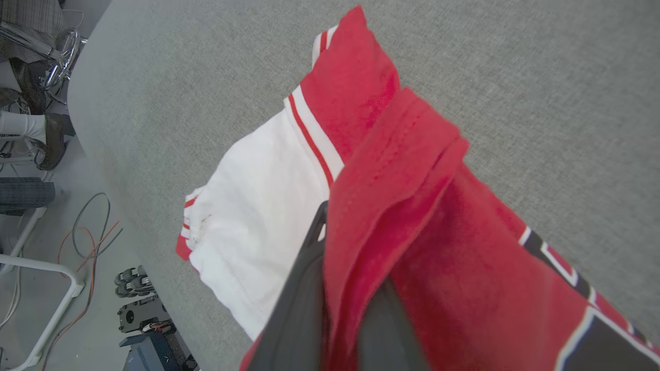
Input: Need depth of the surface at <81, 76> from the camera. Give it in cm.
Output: approx. 34.4 cm
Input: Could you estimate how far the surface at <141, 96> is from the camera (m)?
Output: approx. 0.263 m
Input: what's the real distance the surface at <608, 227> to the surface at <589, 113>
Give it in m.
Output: approx. 0.054 m
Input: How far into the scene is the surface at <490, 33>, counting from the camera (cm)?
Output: approx. 13.8 cm
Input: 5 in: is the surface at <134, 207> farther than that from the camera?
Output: yes
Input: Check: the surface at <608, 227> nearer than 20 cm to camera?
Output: yes
